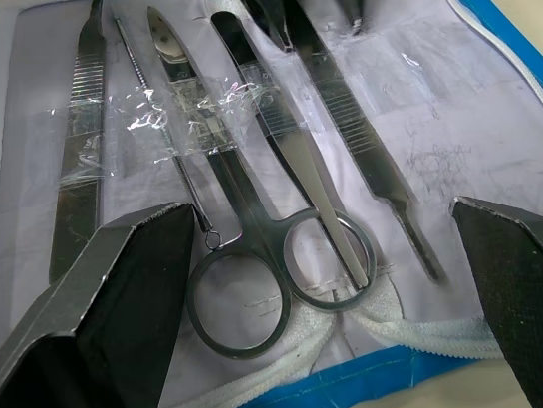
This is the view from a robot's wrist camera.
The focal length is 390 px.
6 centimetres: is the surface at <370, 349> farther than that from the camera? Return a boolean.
True

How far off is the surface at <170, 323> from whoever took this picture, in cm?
8.8

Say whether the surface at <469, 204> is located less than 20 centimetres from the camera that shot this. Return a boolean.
True

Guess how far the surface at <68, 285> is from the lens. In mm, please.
62

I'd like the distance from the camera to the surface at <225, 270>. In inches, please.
4.1

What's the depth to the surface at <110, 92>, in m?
0.138

